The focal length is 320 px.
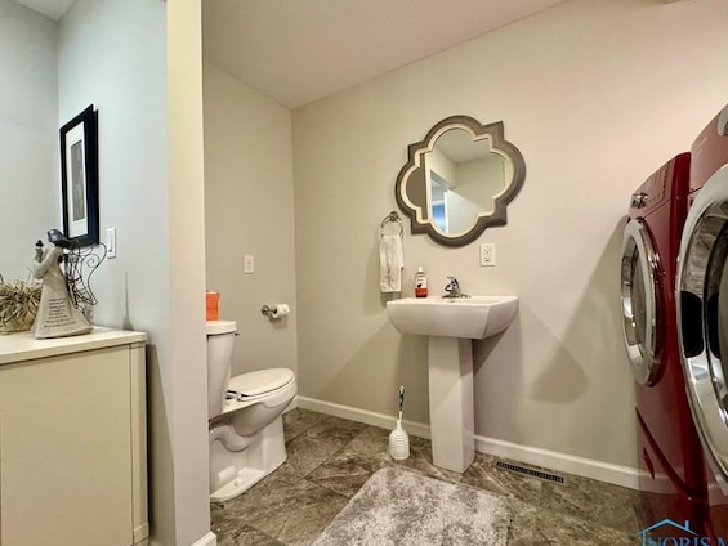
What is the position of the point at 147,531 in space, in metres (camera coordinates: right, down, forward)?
(-0.73, 0.87, 1.09)

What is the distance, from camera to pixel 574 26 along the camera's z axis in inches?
59.6

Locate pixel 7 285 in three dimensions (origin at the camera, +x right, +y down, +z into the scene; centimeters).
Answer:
(-134, 5, 121)

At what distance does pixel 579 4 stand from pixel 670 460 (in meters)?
1.89

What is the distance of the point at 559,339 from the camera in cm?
157

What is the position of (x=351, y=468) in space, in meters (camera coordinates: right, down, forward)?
(-0.06, 0.97, 1.61)

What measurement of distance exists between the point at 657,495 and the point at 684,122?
1410 millimetres

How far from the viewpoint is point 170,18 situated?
1.03m

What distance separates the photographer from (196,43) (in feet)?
3.62

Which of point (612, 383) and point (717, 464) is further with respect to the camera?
point (612, 383)

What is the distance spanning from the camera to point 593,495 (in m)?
1.37

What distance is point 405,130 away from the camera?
6.47 feet

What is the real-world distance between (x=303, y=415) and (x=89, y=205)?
68.7 inches

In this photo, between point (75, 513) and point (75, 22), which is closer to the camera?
point (75, 513)

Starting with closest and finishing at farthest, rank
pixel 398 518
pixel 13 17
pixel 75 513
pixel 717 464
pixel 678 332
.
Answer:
pixel 717 464 → pixel 678 332 → pixel 75 513 → pixel 398 518 → pixel 13 17

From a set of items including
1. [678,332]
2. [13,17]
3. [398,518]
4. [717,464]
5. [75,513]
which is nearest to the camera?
[717,464]

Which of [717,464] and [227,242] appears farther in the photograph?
[227,242]

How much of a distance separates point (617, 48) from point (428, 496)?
214 centimetres

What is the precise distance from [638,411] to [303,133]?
2457 mm

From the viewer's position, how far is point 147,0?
1091 millimetres

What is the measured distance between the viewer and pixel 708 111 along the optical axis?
1275 mm

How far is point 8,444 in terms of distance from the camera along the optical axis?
82cm

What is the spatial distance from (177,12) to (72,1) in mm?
950
